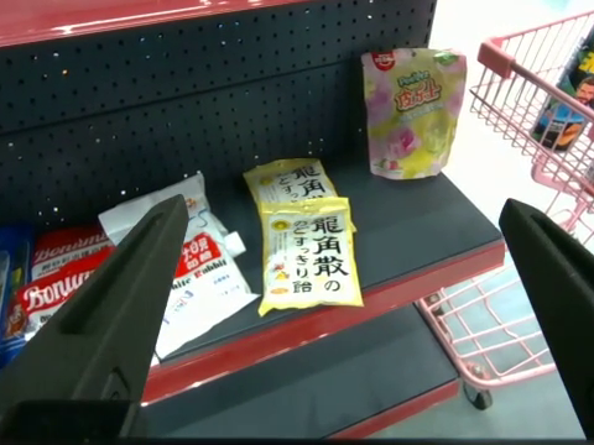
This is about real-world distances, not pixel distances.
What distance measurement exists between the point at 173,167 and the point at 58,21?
1.499 ft

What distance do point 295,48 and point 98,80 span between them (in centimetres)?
26.9

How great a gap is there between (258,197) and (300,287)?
191 mm

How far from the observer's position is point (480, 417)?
89.5cm

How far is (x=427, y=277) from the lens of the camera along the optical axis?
0.567 metres

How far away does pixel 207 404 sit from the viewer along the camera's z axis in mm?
826

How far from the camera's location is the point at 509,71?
541 mm

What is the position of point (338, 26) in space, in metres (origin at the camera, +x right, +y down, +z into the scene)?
(0.062, -0.287, 0.597)

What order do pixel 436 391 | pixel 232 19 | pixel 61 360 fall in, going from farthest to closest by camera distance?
pixel 436 391
pixel 232 19
pixel 61 360

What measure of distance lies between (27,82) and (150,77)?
140 millimetres

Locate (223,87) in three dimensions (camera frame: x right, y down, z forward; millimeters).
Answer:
(-105, -196, 598)

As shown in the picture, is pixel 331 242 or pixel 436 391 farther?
pixel 436 391

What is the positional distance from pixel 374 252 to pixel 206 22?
0.383 meters

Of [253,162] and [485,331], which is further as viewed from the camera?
[485,331]

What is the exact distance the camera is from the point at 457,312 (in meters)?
1.008

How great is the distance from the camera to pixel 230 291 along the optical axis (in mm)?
521

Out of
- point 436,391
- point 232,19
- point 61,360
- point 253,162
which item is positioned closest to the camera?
point 61,360

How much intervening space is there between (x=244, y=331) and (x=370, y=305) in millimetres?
171

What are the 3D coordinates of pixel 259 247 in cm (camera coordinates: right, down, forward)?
(-5.2, 3.7, 58.6)

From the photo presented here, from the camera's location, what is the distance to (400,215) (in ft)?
2.076

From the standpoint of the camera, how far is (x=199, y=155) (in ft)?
2.148

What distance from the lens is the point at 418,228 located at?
61.3 cm

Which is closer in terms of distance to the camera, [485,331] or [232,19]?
[232,19]
